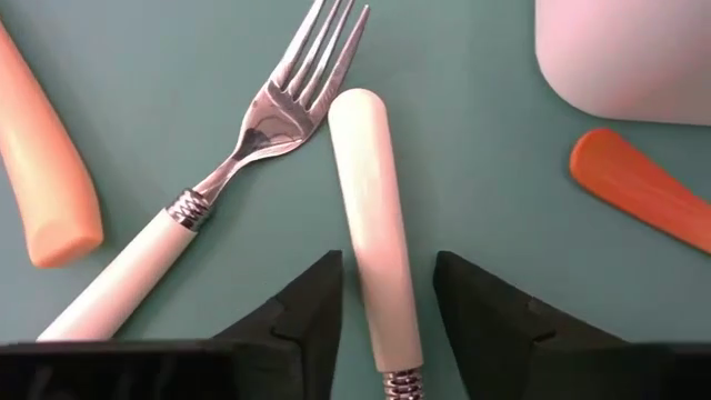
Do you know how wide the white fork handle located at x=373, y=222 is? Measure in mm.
15 mm
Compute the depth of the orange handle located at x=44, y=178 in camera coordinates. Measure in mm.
102 mm
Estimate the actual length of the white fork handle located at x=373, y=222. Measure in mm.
79 mm
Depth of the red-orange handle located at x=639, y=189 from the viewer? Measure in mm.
100 mm
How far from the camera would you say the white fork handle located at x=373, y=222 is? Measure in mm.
97 mm
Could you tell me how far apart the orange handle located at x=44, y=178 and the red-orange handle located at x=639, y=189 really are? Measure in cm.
16.9 cm
